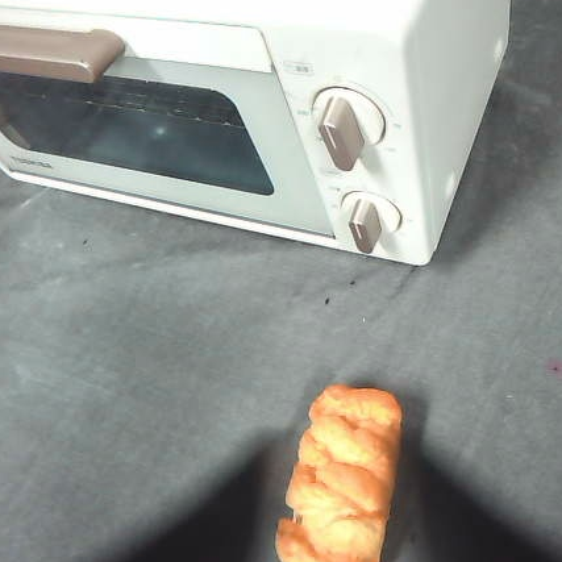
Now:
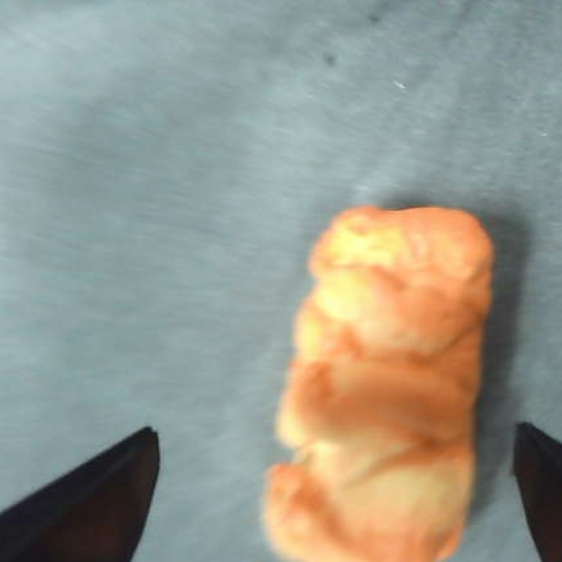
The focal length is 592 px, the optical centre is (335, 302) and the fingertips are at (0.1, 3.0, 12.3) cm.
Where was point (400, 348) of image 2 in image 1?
[351, 458]
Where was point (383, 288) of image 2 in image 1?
[345, 427]
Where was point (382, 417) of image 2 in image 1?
[339, 494]
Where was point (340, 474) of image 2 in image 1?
[316, 524]
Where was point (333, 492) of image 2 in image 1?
[312, 533]
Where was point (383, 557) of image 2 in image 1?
out of view
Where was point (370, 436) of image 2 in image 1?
[332, 504]
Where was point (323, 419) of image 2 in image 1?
[308, 494]
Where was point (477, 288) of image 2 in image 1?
[392, 432]
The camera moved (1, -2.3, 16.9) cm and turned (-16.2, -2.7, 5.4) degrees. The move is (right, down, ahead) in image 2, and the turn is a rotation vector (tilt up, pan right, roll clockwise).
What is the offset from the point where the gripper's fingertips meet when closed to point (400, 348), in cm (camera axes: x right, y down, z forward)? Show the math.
In image 1: (351, 458)
Lens distortion: small
With the camera's turn undone = (351, 458) rotated by (16.2, 2.7, -5.4) degrees = (385, 284)
Disparity in y = 284 - 348 = -64 px
Pixels from centre = 284 - 302 = -18 px
Depth = (focal length · move down - pixels from centre · move ahead) / disparity = (592 · (-2.3) - (-18) · 16.9) / (-64) = (-1361.6 - (-304.2)) / (-64) = -1057.4 / (-64) = 16.5 cm
Right of the camera = (x - centre x) · depth / focal length = (400 - 335) · 16.5 / 592 = 1.8 cm
Down from the camera = (y - centre y) · depth / focal length = (348 - 302) · 16.5 / 592 = 1.3 cm
From the fingertips = (right, down, depth) - fingertips = (1.8, 1.3, 16.5) - (0.1, 3.0, 12.3) = (1.7, -1.7, 4.2) cm
Would closing now pinch that exact spot? no
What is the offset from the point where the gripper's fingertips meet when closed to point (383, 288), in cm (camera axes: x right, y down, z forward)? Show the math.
In image 1: (345, 427)
Lens distortion: small
With the camera's turn undone = (345, 427) rotated by (16.2, 2.7, -5.4) degrees = (376, 255)
Disparity in y = 255 - 288 = -33 px
Pixels from centre = 255 - 302 = -47 px
Depth = (focal length · move down - pixels from centre · move ahead) / disparity = (592 · (-2.3) - (-47) · 16.9) / (-33) = (-1361.6 - (-794.3)) / (-33) = -567.3 / (-33) = 17.2 cm
Right of the camera = (x - centre x) · depth / focal length = (383 - 335) · 17.2 / 592 = 1.4 cm
Down from the camera = (y - centre y) · depth / focal length = (288 - 302) · 17.2 / 592 = -0.4 cm
From the fingertips = (right, down, depth) - fingertips = (1.4, -0.4, 17.2) - (0.1, 3.0, 12.3) = (1.3, -3.4, 4.9) cm
Would closing now pinch that exact spot? no
